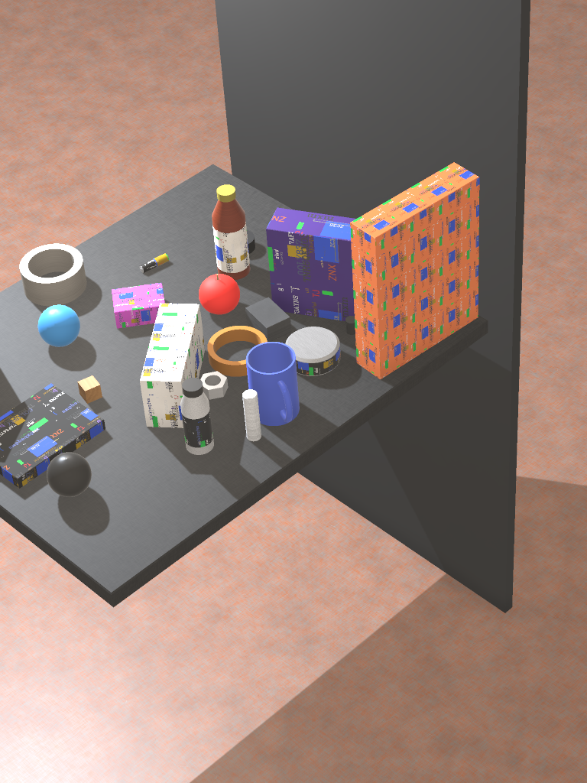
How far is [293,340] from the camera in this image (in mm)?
2917

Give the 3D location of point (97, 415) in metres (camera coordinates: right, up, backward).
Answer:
(-0.296, -0.036, -2.837)

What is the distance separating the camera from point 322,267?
293.5 cm

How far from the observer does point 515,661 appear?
3.41m

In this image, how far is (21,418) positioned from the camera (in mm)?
2842

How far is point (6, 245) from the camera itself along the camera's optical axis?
14.502ft

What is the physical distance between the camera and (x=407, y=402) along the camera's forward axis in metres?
3.37

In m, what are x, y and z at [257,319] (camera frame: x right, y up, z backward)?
(-0.057, 0.114, -2.967)

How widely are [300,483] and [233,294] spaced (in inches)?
33.95

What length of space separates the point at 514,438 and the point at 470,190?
0.57 meters

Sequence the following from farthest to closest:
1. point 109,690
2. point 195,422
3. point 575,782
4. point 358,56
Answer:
point 109,690 > point 575,782 > point 358,56 > point 195,422

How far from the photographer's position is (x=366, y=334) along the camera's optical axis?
285.6 cm

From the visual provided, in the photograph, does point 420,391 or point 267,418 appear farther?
point 420,391

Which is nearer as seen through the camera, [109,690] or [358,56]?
[358,56]

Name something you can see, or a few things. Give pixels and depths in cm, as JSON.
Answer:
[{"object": "nut", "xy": [212, 381], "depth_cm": 289.9}, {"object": "cube", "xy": [89, 389], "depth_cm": 287.5}]

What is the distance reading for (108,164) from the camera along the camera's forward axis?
464.2cm

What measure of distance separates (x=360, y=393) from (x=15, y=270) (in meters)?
1.68

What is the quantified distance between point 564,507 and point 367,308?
1.03m
